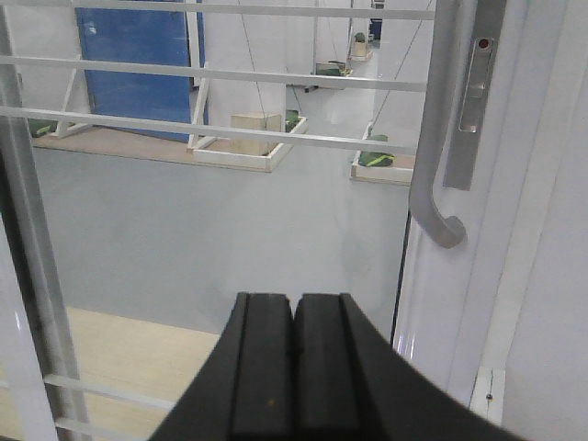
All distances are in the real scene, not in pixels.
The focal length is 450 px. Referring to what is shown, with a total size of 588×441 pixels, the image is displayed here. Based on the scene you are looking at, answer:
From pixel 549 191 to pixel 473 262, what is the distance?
10.7 centimetres

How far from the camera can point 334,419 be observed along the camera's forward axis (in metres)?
0.07

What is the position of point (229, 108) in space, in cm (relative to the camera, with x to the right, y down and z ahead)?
(-6.8, -11.0, 50.4)

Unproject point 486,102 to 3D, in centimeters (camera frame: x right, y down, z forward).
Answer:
(18.7, -10.1, 43.3)

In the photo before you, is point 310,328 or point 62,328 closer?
point 310,328

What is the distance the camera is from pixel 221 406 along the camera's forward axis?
2.93 inches

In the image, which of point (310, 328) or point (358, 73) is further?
point (358, 73)

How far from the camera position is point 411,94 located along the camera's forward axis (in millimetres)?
457

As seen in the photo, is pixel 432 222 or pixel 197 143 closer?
pixel 432 222

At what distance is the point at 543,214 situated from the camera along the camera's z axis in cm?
46.8

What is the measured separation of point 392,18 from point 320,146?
0.14 metres

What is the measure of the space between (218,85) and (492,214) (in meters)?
0.33

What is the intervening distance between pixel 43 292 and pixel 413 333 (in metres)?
0.58

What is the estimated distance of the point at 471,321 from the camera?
0.53 m

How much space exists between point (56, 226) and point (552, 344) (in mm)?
685

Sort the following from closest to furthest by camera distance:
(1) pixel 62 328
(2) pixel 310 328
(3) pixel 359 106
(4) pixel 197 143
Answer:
(2) pixel 310 328, (3) pixel 359 106, (4) pixel 197 143, (1) pixel 62 328

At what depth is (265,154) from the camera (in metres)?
0.52

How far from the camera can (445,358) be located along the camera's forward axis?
0.56 metres

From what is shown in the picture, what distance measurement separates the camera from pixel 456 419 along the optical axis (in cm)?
6.8

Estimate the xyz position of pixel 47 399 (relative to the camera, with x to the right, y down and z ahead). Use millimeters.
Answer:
(-431, 340, 814)

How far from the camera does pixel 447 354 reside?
556 millimetres

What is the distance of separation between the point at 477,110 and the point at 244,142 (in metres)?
0.25

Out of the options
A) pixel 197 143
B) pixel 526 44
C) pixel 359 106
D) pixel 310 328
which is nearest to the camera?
pixel 310 328
